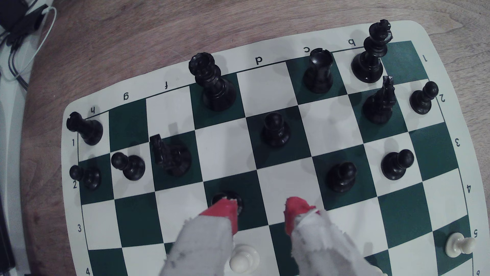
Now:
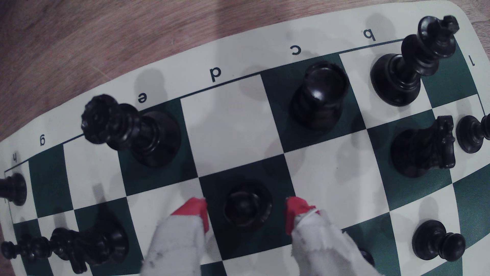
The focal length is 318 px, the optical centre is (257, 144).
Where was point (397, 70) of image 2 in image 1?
[365, 59]
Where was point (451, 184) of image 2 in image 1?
[407, 132]
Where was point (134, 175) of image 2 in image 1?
[202, 116]
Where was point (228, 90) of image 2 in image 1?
[266, 70]
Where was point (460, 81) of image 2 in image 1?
[414, 70]
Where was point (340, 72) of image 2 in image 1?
[329, 55]
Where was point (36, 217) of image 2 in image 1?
[108, 152]
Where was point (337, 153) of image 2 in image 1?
[329, 107]
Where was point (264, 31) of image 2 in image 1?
[288, 38]
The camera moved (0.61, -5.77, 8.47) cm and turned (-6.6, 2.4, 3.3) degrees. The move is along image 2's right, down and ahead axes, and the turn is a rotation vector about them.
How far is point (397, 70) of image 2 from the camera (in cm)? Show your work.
Same point in image 1: (365, 59)
Lens distortion: too large to triangulate
Depth ≈ 11.5 cm
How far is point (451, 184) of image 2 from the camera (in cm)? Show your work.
Same point in image 1: (407, 132)
Lens distortion: too large to triangulate
Depth ≈ 12.2 cm
